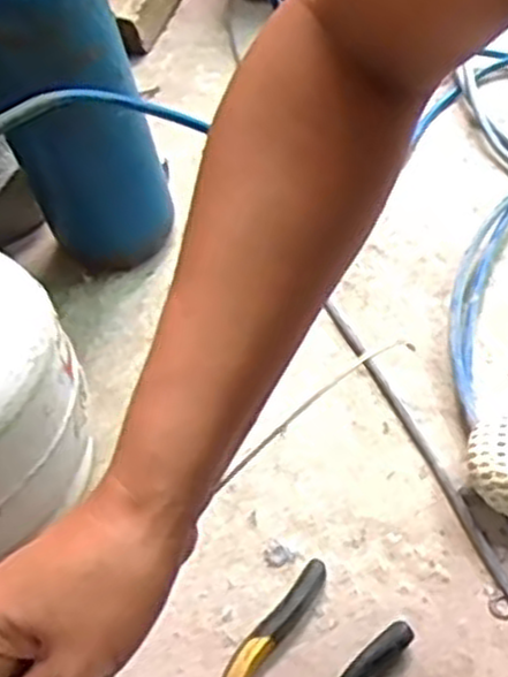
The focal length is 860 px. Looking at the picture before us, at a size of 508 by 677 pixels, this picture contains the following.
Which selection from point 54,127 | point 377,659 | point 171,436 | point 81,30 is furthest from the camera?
point 54,127

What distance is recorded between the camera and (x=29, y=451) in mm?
530

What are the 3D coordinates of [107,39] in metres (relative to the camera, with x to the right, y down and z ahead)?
(-0.099, -0.210, 0.633)

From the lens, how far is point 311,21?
0.342 metres

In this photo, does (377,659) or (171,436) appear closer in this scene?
(171,436)

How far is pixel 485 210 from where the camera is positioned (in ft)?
2.532

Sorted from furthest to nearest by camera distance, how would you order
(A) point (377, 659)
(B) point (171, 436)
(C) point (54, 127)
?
(C) point (54, 127) > (A) point (377, 659) > (B) point (171, 436)

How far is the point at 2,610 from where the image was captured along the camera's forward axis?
341mm

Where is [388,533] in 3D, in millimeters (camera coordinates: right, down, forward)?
(93, 134, 579)

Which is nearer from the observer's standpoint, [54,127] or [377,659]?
[377,659]

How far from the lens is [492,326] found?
0.682 meters

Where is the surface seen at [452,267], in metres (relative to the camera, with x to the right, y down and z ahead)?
(0.171, -0.061, 0.726)

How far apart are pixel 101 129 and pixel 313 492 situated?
0.334 m

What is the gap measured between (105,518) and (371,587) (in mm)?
274

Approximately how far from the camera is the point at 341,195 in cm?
36.0

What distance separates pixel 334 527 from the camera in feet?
1.922

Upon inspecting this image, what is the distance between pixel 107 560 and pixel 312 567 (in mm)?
247

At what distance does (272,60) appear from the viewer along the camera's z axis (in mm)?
352

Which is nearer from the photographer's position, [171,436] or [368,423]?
[171,436]

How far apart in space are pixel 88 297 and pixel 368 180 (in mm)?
440

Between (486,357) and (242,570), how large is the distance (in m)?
0.252

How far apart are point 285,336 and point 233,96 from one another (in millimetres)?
101

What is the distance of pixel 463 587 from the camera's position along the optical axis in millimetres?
548
